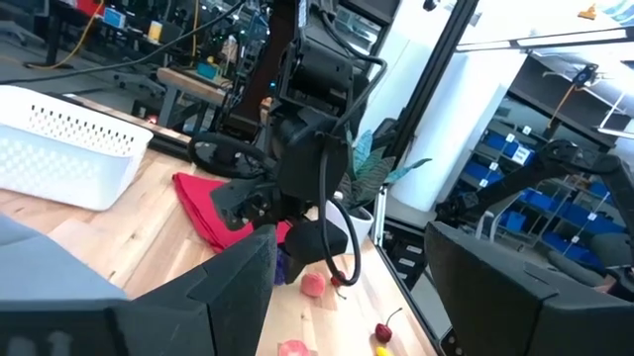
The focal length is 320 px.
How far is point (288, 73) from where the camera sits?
31.2 cm

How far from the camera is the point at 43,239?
32.7 cm

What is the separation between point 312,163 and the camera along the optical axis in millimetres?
281

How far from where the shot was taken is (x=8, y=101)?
1.443 ft

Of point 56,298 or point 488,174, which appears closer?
point 56,298

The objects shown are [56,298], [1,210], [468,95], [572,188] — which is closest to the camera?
[56,298]

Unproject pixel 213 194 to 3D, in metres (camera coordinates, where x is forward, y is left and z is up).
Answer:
(0.347, 0.116, -0.014)

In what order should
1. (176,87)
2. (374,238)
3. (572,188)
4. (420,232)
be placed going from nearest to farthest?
1. (374,238)
2. (420,232)
3. (176,87)
4. (572,188)

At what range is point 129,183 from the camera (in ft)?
1.643

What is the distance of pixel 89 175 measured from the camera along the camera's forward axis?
387mm

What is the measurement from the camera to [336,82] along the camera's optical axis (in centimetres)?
32.3

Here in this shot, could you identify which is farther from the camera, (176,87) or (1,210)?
(176,87)

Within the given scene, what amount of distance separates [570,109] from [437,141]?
7.081 ft

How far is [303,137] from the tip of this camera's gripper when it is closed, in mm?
172

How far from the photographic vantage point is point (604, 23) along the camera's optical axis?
2805 millimetres

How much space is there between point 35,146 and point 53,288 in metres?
0.177

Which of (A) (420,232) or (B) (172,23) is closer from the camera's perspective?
(A) (420,232)

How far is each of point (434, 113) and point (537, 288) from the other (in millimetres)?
4991

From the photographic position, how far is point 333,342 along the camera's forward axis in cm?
37.4

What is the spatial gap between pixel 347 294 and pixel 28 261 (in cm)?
37.5

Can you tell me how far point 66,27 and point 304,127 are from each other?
483.9 centimetres

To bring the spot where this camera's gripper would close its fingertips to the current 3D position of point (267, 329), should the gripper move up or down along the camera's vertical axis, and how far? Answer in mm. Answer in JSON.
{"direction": "down", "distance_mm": 144}

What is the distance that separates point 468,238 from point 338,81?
263 mm

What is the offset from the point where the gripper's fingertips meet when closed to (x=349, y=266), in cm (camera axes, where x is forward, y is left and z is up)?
(45.4, -4.1, -13.1)

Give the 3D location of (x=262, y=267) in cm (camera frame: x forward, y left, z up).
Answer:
(8.7, 1.6, -2.3)

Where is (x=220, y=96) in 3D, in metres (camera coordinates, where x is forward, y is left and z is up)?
(1.854, 0.578, 0.493)

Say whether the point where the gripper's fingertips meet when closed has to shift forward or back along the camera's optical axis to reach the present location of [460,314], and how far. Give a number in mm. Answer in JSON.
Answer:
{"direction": "back", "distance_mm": 25}
